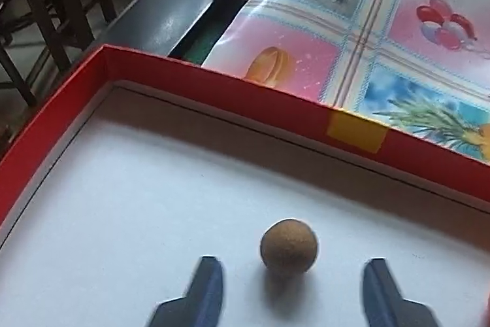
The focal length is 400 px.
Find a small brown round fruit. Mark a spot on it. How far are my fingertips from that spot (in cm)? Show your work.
Where the fingertips would meet: pixel (290, 279), depth ~ 13.1 cm
Small brown round fruit: pixel (287, 248), depth ~ 14.0 cm
Forward = object depth - fingertip depth = 14.0 - 13.1 = 0.9 cm
Right of the fingertips ~ -0.1 cm
Down from the fingertips ~ -0.9 cm
Total distance = sqrt(forward**2 + right**2 + down**2) = sqrt(0.9**2 + (-0.1)**2 + (-0.9)**2) = 1.3 cm
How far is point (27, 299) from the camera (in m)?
0.138
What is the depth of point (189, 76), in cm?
18.3
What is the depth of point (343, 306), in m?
0.150
